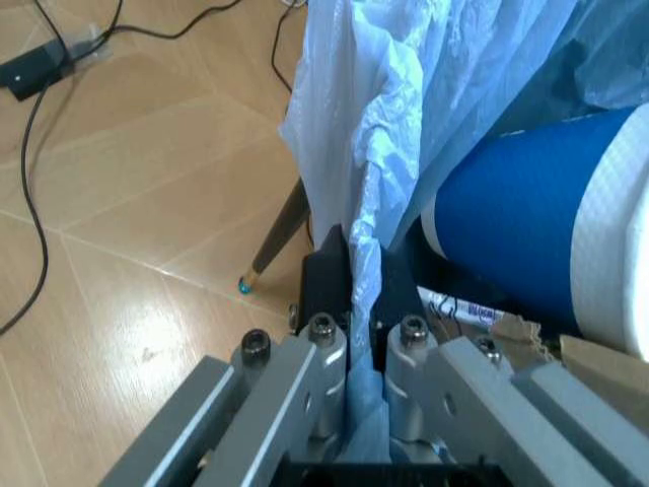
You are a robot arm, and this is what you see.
sensor-to-surface at 97,370 distance	64cm
depth at the surface at 60,164	70cm
depth gap the surface at 260,20 vs the surface at 131,66	19cm
closer to viewer the surface at 66,460 vs the surface at 103,244	the surface at 66,460
the surface at 25,191 distance from viewpoint	67cm
d(the surface at 260,20, the surface at 103,244)	66cm
